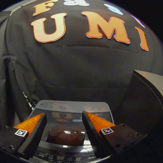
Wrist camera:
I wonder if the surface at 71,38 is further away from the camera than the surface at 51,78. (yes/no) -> no
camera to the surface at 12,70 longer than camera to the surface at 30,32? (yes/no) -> yes
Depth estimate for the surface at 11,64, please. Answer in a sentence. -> The distance between the lens and the surface at 11,64 is 428 millimeters.
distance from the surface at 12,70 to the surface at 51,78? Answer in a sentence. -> From the surface at 12,70 to the surface at 51,78 it is 414 millimeters.
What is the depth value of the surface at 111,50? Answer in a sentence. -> The distance between the camera and the surface at 111,50 comes out to 480 millimeters.
